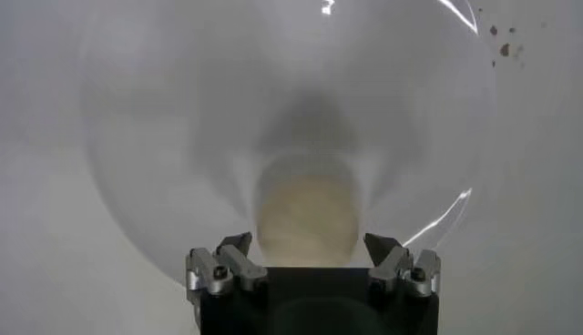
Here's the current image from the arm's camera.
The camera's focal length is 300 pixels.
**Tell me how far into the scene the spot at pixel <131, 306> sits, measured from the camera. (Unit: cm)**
Roughly 24.9 cm.

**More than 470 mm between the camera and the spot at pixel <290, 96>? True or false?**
False.

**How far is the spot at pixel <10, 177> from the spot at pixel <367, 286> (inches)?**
Roughly 10.9 in in a straight line.

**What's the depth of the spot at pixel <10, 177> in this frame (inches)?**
Maybe 9.2 in.

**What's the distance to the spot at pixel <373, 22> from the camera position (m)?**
It's 0.246 m away.

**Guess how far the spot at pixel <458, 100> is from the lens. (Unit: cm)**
The camera is 26.0 cm from the spot at pixel <458, 100>.

